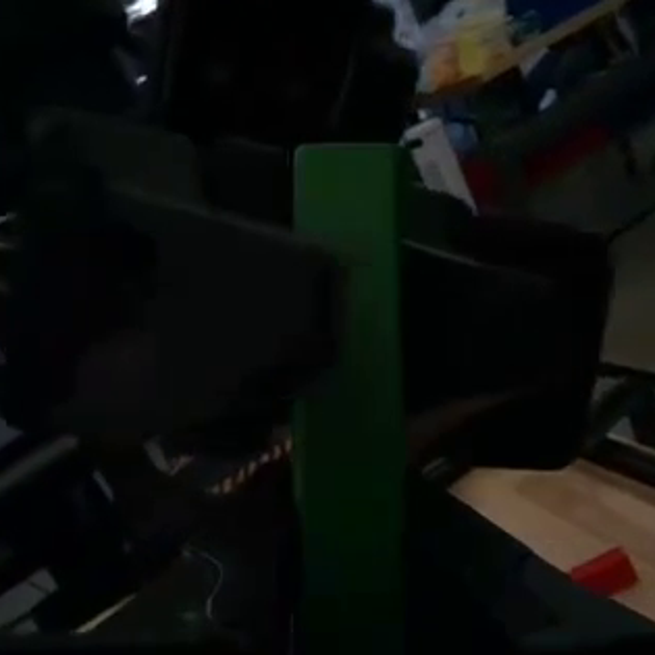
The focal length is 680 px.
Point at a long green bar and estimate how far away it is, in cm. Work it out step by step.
Position in the image: (348, 454)
Edges: (294, 427), (404, 427)
Span in pixels = 404 - 294 = 110 px
Physical span ≈ 1.4 cm
Depth = focal length · physical span / span in pixels = 680 · 1.4 / 110 = 8.7 cm
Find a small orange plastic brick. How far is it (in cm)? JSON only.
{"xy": [608, 574], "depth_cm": 49.0}
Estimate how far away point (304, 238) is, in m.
0.088
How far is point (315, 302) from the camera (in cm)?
7.8
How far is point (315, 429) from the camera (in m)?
0.088
